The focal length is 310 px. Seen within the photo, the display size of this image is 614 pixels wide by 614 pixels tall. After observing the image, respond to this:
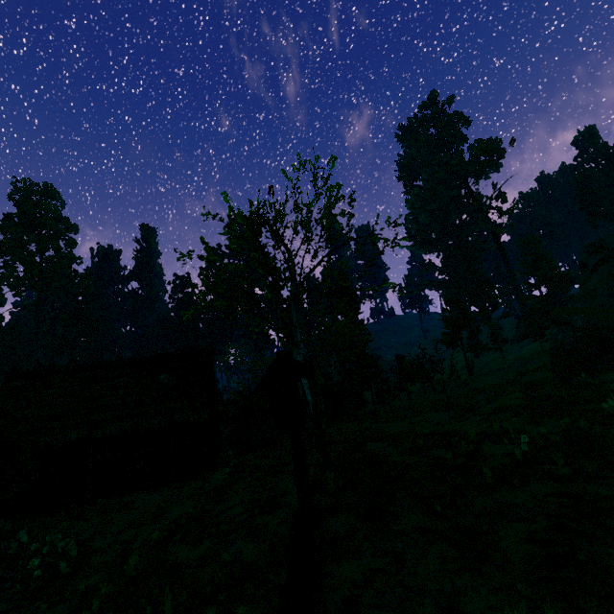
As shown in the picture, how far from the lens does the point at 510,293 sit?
79.1 metres

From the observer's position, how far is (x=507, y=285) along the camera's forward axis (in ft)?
262

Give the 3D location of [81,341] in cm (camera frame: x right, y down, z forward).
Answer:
(-4747, 716, 6450)

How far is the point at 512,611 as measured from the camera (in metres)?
3.74

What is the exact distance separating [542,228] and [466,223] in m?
20.2

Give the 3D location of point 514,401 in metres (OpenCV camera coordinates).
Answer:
(12.77, 5.81, 18.88)

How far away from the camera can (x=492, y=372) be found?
37562 millimetres

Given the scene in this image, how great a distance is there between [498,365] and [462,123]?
59262mm

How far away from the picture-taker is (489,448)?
32.9 feet

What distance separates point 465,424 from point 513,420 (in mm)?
2092

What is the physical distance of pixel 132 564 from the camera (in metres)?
8.01

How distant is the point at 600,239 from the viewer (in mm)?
34406

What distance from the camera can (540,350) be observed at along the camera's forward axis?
3712cm

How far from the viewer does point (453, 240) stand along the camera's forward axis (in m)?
70.7

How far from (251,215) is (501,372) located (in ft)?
114

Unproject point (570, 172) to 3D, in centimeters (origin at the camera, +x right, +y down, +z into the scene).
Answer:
(6766, -3463, 7888)

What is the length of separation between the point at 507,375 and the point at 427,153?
198ft
